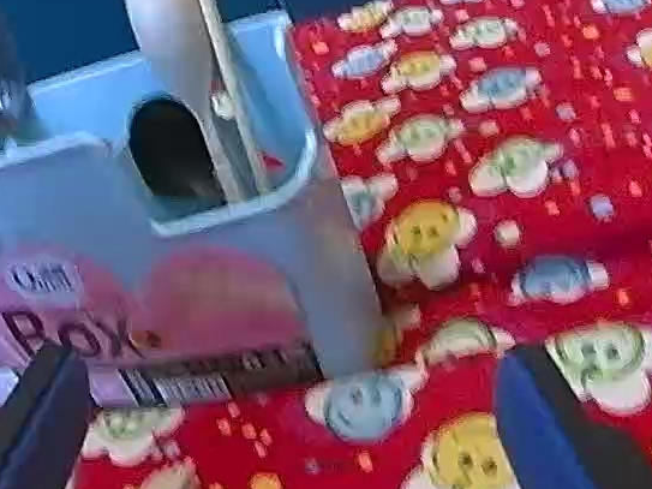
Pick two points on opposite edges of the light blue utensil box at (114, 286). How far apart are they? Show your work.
True size ~ 13.0 cm
Edges: (50, 79), (151, 404)
Size in pixels = sqrt((151 - 50)**2 + (404 - 79)**2) = 340 px
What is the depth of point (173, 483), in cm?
21.1
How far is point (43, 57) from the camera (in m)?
0.86
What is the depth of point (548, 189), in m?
0.28
